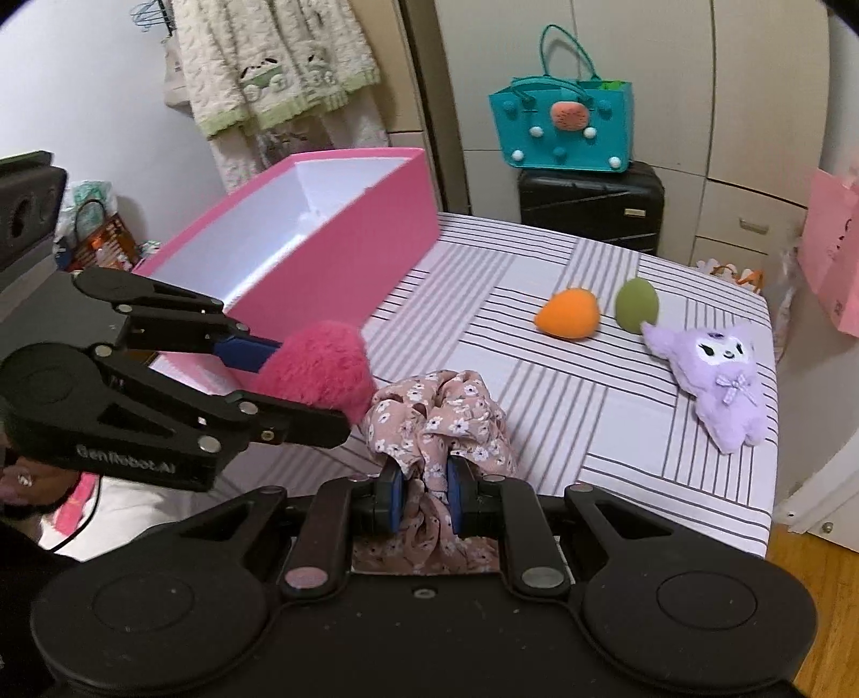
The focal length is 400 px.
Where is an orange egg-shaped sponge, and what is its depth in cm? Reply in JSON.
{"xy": [570, 313], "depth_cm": 28.0}
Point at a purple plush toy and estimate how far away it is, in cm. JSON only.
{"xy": [714, 364], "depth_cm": 22.1}
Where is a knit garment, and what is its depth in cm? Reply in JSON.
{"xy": [261, 64], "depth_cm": 69.4}
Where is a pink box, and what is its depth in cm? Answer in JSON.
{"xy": [320, 236], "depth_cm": 27.1}
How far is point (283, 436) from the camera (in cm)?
14.1
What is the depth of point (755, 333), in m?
0.27
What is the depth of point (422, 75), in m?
0.69
